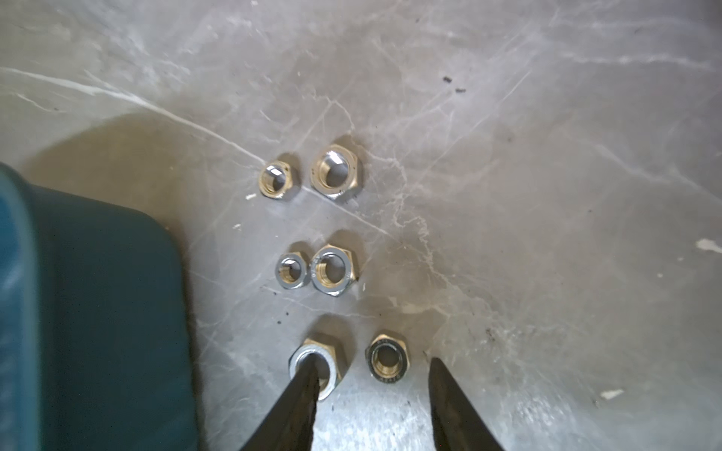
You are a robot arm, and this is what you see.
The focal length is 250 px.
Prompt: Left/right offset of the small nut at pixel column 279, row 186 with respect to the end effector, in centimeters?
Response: Left: 5.1 cm.

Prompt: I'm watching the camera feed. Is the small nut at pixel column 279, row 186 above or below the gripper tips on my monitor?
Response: Above.

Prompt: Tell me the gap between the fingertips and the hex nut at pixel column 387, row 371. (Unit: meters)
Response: Around 0.024 m.

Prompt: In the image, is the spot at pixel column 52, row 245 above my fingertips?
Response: Yes.

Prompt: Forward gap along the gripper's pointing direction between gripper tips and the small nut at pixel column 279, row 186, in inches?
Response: Around 2.8 in.

